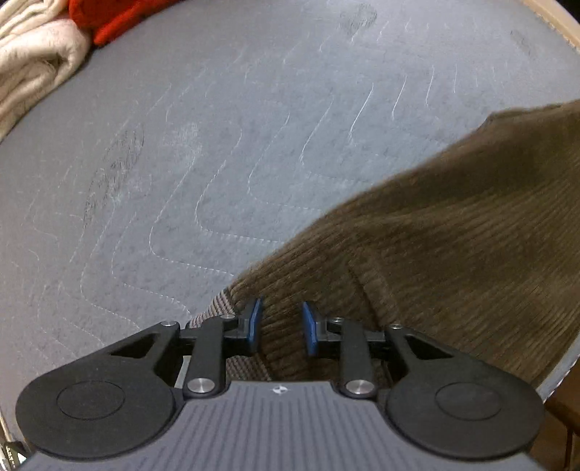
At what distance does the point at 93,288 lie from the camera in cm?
22.4

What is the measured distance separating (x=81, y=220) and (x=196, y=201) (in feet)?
0.524

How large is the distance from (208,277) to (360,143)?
0.180m

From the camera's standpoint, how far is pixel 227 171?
24.5 centimetres

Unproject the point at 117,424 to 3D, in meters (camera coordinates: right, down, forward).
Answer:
(-0.038, 0.041, 0.042)

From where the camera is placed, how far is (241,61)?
0.295 metres

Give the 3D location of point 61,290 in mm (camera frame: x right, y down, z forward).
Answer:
(-259, 53, 231)

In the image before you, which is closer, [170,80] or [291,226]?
[291,226]

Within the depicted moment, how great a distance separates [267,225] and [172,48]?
37.7 centimetres

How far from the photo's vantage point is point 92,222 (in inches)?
9.80

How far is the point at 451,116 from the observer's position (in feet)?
0.764

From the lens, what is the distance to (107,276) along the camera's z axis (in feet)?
0.739

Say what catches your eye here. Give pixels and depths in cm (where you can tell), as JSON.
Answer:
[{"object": "grey quilted mattress", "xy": [218, 145], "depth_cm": 25.6}, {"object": "red folded blanket", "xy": [119, 15]}]

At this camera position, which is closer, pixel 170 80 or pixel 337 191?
pixel 337 191

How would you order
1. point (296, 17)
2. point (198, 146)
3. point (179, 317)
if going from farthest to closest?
point (296, 17), point (198, 146), point (179, 317)

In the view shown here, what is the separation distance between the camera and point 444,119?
0.233 m

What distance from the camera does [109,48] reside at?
408 millimetres

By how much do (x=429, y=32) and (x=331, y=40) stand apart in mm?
173
